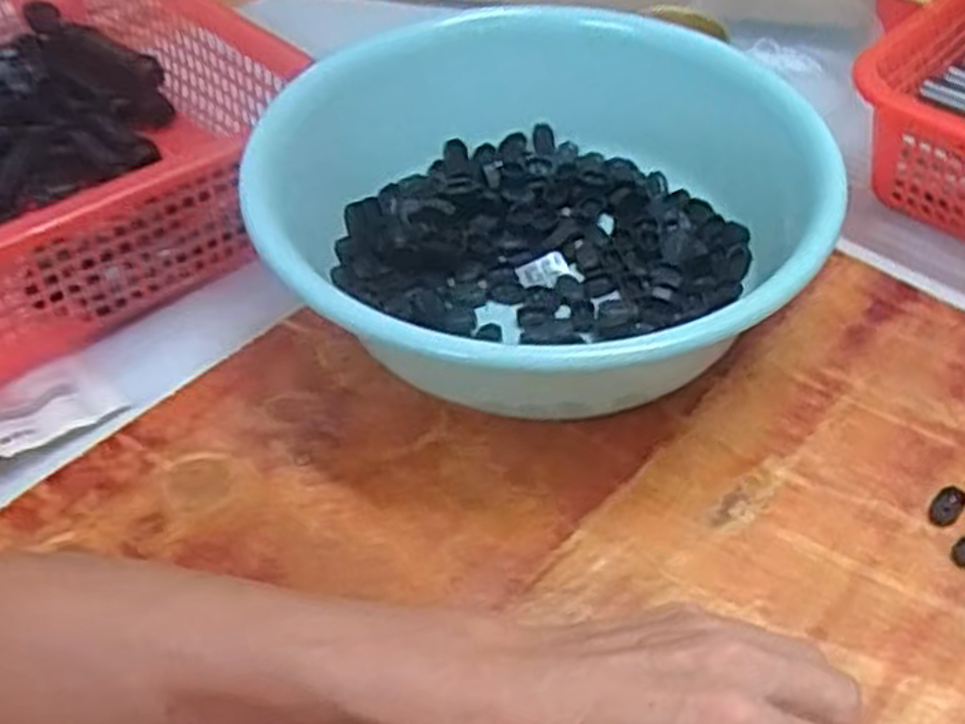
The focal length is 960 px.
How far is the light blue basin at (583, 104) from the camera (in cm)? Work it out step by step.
Opposite edges: (239, 210), (847, 210)
Physical size ≈ 33.9 cm
Size in the image = 847 − 239 = 608 px
Depth = focal length × physical size ÷ size in the image = 960 × 33.9 ÷ 608 = 53.5 cm
